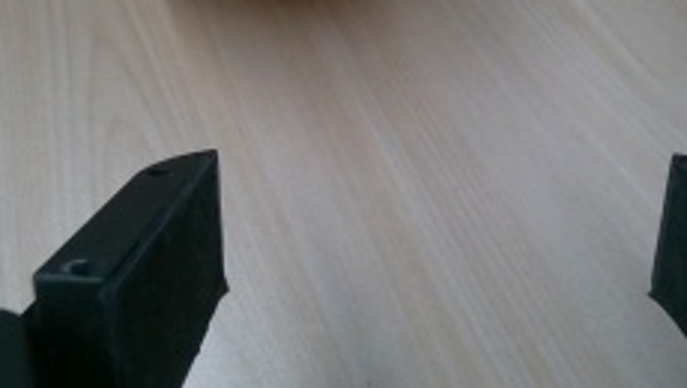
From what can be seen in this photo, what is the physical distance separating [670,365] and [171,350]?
12.3 cm

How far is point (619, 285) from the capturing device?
0.540ft

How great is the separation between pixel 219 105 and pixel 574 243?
0.375ft

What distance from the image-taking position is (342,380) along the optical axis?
0.521 ft

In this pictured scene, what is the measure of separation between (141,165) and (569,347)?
0.130 metres

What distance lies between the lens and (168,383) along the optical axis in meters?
0.083

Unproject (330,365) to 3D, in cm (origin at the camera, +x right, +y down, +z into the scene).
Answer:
(-0.3, 4.1, 16.1)

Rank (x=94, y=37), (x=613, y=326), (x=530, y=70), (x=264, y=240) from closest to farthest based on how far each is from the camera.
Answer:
(x=613, y=326)
(x=264, y=240)
(x=530, y=70)
(x=94, y=37)

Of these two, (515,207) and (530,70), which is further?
(530,70)

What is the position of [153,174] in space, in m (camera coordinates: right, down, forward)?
(-0.027, -0.003, 0.094)

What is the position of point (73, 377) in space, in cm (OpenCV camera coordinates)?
(-2.8, 1.9, 7.1)

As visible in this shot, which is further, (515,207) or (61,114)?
(61,114)

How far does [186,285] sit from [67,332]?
2.1cm

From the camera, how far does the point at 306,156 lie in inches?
7.62

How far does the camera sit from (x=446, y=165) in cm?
18.8

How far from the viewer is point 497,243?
6.84 inches

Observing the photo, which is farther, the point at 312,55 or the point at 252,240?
the point at 312,55

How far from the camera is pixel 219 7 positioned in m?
0.230

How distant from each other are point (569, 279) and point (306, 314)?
0.224ft

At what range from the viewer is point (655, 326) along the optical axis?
0.519 ft

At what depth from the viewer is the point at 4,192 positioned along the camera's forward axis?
0.642 ft

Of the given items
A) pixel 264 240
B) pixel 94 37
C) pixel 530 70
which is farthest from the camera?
pixel 94 37
